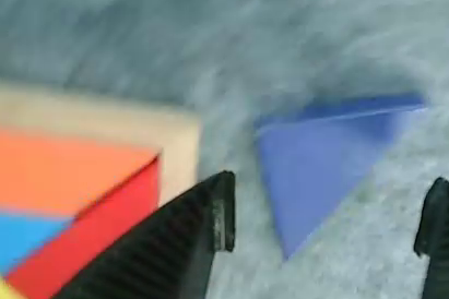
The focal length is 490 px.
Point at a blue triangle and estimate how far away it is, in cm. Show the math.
Position in the image: (320, 150)
Edges: (287, 116), (359, 182)
Size in the image = sqrt((359 - 287)^2 + (182 - 116)^2) = 98 px
True size: about 3.1 cm
Distance = focal length * true size / size in the image = 490 * 3.1 / 98 = 15.5 cm
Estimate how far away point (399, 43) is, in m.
0.136
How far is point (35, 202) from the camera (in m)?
0.147
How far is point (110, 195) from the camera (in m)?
0.145
